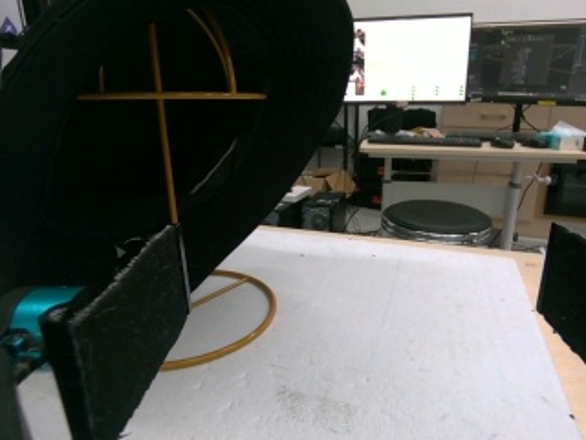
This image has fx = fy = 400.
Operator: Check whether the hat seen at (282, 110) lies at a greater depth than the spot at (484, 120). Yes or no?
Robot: no
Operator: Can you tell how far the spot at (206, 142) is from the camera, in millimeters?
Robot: Depth: 352mm.
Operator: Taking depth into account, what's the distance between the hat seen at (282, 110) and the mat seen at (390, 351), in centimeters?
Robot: My estimate is 20.5cm.
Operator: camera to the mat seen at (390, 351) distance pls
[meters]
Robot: Its depth is about 0.284m.
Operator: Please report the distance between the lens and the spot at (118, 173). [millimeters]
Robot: It's roughly 310mm from the lens.
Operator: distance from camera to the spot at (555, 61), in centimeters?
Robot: Depth: 150.1cm.
